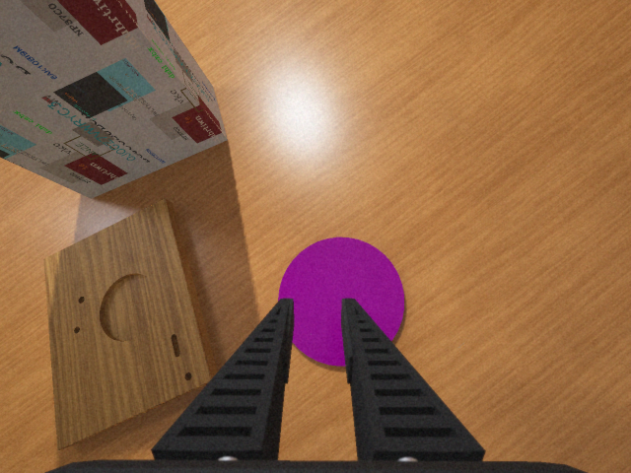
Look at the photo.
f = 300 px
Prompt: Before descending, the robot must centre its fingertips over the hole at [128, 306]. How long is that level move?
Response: 161 mm

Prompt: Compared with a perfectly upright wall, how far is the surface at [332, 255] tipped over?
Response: 90°

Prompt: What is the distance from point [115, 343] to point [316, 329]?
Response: 151 mm

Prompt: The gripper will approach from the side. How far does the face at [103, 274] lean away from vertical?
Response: 90°

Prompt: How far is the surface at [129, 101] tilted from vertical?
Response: 0°

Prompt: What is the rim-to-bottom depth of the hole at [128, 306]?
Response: 4 mm

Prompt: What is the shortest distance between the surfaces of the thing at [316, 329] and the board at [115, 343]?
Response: 56 mm

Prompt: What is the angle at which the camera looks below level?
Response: 69°

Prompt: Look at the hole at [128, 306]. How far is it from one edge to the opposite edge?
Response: 51 mm

